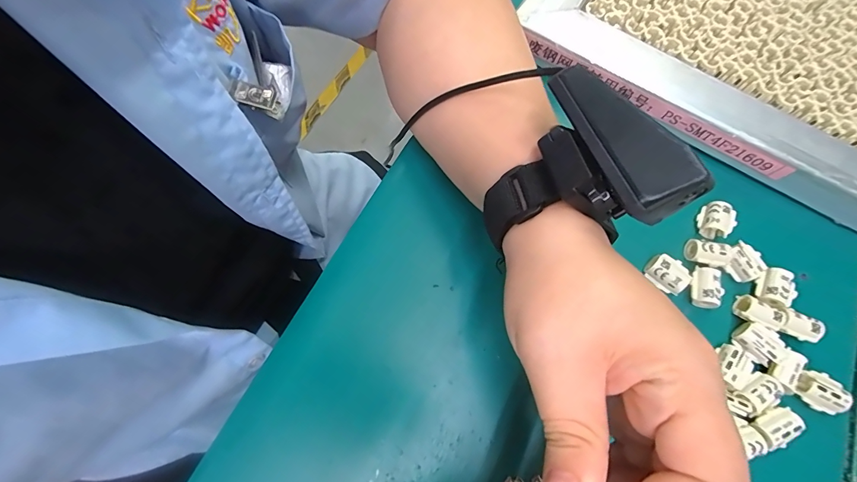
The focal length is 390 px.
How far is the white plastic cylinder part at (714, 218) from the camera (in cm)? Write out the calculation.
Edges: (695, 220), (736, 220)
Physical size ≈ 2.7 cm
Size in pixels = 736 - 695 = 41 px
Depth = focal length * physical size / size in pixels = 390 * 2.7 / 41 = 25.7 cm
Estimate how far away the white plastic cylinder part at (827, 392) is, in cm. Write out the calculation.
Edges: (800, 375), (848, 410)
Physical size ≈ 3.3 cm
Size in pixels = sqrt((848 - 800)^2 + (410 - 375)^2) = 59 px
Depth = focal length * physical size / size in pixels = 390 * 3.3 / 59 = 21.8 cm
